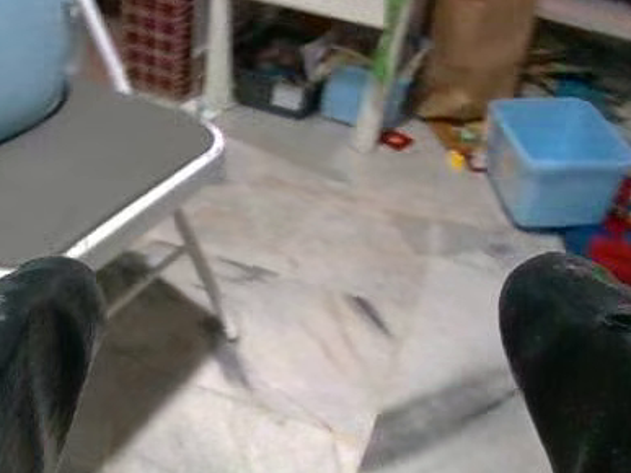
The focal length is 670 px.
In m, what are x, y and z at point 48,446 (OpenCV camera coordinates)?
(-0.034, 0.026, 0.079)

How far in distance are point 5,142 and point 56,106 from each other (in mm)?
94

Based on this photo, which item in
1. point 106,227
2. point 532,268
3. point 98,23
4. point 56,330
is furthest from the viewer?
point 98,23

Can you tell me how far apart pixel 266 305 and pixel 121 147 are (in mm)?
498

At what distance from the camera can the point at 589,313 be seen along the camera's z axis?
0.08m

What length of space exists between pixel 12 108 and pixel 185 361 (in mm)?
499

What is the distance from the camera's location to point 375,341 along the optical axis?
1203 millimetres

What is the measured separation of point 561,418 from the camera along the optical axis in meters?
0.09

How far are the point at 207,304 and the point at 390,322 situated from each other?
343 mm

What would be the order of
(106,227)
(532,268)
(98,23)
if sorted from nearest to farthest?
(532,268)
(106,227)
(98,23)

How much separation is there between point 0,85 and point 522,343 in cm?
82.5

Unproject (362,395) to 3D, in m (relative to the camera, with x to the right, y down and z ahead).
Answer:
(0.076, 0.265, 1.101)

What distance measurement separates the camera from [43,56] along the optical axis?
2.707ft

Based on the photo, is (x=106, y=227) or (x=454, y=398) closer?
(x=106, y=227)

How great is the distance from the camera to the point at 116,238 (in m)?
0.72

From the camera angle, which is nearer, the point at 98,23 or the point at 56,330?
the point at 56,330

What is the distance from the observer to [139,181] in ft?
2.53

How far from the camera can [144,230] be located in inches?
30.08

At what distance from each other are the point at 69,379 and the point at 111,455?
94.1 centimetres

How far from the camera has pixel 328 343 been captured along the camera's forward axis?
1.18m

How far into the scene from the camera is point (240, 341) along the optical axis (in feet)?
3.77

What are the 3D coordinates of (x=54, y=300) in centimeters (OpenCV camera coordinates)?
(-3.2, 0.8, 7.8)
